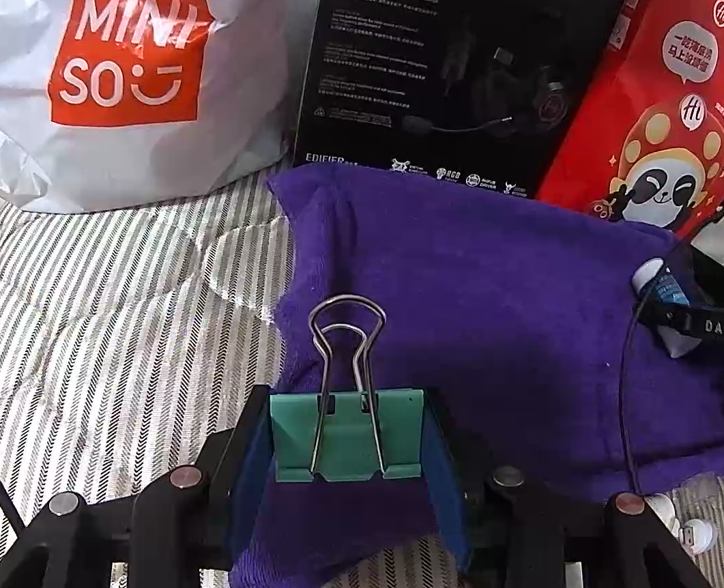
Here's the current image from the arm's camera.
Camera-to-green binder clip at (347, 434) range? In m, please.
0.106

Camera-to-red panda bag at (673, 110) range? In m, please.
0.252

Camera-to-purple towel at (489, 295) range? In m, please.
0.261

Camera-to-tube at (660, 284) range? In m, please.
0.277

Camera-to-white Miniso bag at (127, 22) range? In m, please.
0.142

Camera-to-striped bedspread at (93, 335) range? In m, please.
0.187

